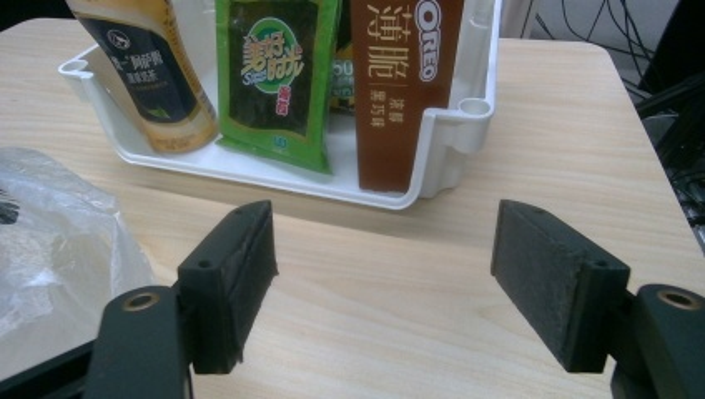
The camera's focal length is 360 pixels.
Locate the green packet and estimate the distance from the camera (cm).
column 278, row 75, 26 centimetres
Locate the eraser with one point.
I can't find the eraser in this picture.
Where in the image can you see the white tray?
column 449, row 133
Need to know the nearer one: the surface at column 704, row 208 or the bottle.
the bottle
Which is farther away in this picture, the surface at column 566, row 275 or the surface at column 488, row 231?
the surface at column 488, row 231
